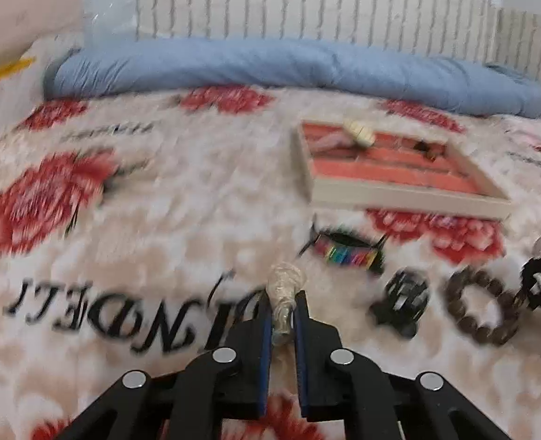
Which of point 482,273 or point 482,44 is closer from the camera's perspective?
point 482,273

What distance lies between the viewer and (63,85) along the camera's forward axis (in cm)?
72.5

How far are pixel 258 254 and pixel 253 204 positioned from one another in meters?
0.078

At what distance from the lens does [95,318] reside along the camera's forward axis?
198 mm

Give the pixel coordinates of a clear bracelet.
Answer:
[283, 294]

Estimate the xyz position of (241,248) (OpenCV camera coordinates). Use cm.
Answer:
(-2.8, 2.7, 27.6)

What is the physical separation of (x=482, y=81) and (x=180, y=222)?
3.815 feet

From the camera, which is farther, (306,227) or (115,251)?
(306,227)

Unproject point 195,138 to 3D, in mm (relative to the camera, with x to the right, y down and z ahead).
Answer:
(-132, -143, 484)

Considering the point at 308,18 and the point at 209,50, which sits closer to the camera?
the point at 209,50

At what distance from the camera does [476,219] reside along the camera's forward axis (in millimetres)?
352

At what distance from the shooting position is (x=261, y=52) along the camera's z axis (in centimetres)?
78.6

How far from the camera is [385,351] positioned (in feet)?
0.635

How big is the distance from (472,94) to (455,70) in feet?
0.405

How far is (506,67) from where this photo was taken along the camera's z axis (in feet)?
2.920

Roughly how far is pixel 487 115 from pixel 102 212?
124.9 cm

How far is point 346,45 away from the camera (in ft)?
3.009

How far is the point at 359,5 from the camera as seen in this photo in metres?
0.991
